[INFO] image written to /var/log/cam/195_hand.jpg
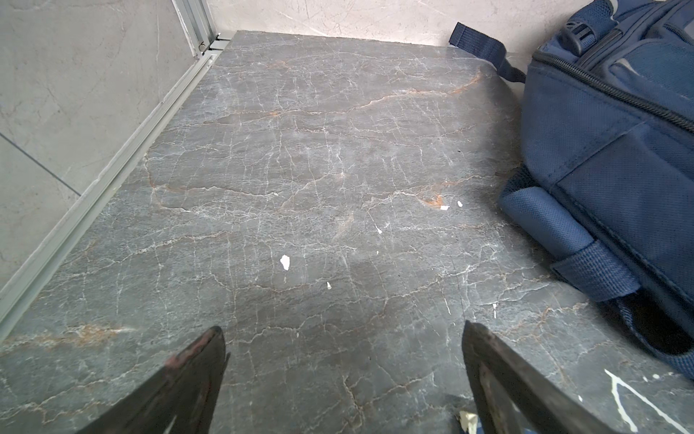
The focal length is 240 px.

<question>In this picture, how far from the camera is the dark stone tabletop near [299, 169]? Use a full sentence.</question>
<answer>The distance from the camera to the dark stone tabletop near [299, 169] is 8.7 in.</answer>
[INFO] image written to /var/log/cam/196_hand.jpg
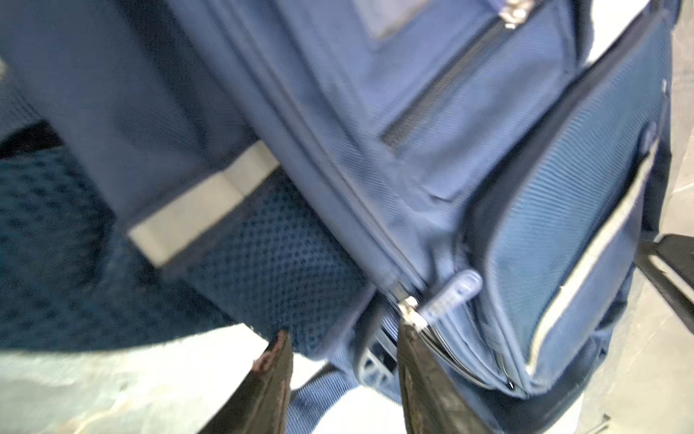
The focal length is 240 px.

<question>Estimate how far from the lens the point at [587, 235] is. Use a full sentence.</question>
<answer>The image puts the point at [587, 235] at a depth of 6.2 in.</answer>
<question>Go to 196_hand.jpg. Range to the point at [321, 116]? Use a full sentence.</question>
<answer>The scene depth at the point at [321, 116] is 2.9 in.</answer>
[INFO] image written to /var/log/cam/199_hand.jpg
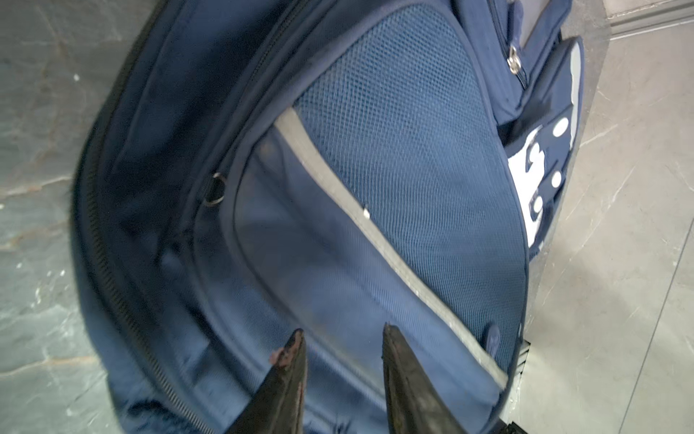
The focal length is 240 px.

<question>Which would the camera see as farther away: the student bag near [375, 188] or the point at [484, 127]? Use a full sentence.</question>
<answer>Of the student bag near [375, 188] and the point at [484, 127], the more distant from the viewpoint is the point at [484, 127].</answer>
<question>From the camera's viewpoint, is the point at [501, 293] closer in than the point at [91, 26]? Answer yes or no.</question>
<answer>No</answer>
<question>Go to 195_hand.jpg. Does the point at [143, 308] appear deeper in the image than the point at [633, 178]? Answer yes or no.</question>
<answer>Yes</answer>
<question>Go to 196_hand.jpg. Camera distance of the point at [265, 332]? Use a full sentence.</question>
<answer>Seen from the camera, the point at [265, 332] lies at a depth of 3.5 in.</answer>
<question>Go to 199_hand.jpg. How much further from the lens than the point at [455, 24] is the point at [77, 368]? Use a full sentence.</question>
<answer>The additional distance from the camera to the point at [77, 368], beyond the point at [455, 24], is 0.9 in.</answer>
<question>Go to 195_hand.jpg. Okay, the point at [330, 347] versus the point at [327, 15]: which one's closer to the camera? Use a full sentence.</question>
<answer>Of the point at [330, 347] and the point at [327, 15], the lower depth value goes to the point at [330, 347].</answer>
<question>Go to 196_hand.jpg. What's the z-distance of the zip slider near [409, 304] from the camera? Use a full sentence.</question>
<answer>The zip slider near [409, 304] has a depth from the camera of 4.1 in.</answer>
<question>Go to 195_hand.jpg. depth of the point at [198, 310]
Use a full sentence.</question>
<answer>The image puts the point at [198, 310] at a depth of 6.0 in.</answer>
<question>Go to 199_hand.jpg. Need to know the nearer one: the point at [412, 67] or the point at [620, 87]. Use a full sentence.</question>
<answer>Of the point at [412, 67] and the point at [620, 87], nearest the camera position is the point at [412, 67].</answer>
